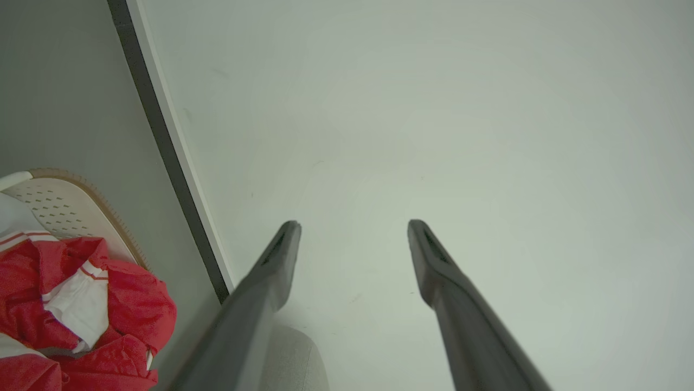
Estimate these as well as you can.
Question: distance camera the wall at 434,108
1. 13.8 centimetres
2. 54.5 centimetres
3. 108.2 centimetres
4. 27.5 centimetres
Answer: 2. 54.5 centimetres

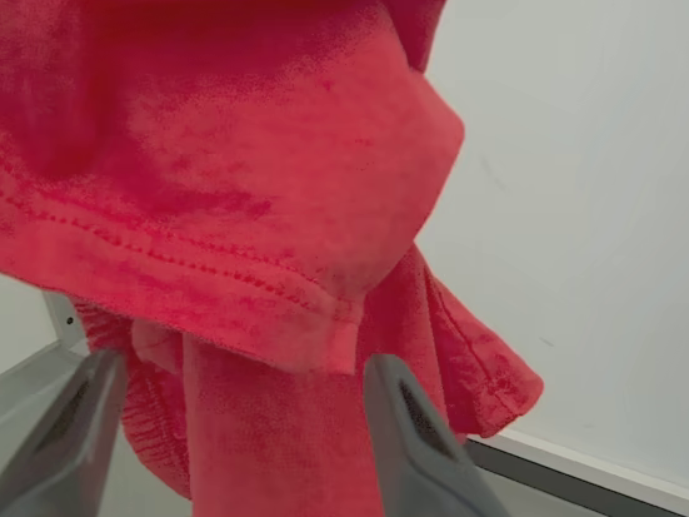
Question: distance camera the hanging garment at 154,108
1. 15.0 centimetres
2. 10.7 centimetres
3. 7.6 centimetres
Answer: 2. 10.7 centimetres

